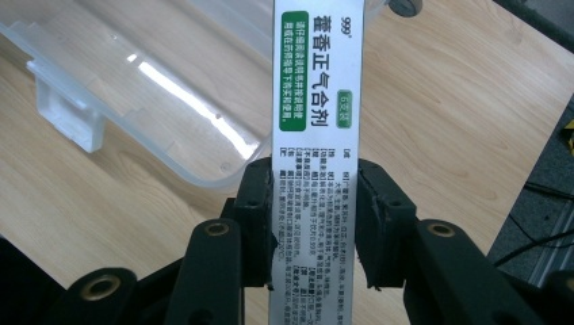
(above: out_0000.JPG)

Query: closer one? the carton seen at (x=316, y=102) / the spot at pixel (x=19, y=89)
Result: carton seen at (x=316, y=102)
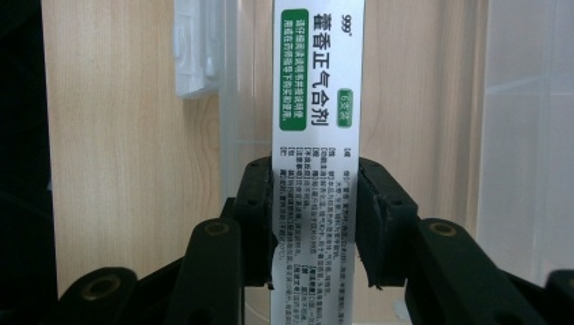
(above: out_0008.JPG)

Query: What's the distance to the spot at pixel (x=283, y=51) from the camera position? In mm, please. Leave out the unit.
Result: 93
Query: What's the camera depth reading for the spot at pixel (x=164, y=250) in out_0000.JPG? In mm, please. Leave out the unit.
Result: 302
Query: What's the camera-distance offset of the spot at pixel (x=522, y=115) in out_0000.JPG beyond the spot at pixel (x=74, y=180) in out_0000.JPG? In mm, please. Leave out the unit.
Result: 63
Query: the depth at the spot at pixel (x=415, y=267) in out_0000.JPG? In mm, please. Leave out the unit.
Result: 72
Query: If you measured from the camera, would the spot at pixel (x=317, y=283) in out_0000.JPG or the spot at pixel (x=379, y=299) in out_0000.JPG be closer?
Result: spot at pixel (x=317, y=283) in out_0000.JPG
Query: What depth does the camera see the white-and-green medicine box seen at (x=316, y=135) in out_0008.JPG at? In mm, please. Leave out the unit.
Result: 95
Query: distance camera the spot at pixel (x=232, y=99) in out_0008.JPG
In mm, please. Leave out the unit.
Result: 232
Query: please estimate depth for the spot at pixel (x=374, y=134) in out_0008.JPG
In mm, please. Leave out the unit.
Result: 235
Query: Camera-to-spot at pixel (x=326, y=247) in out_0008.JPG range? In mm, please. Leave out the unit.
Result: 97
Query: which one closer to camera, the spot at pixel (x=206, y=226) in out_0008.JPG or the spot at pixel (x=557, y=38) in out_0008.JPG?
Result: spot at pixel (x=206, y=226) in out_0008.JPG
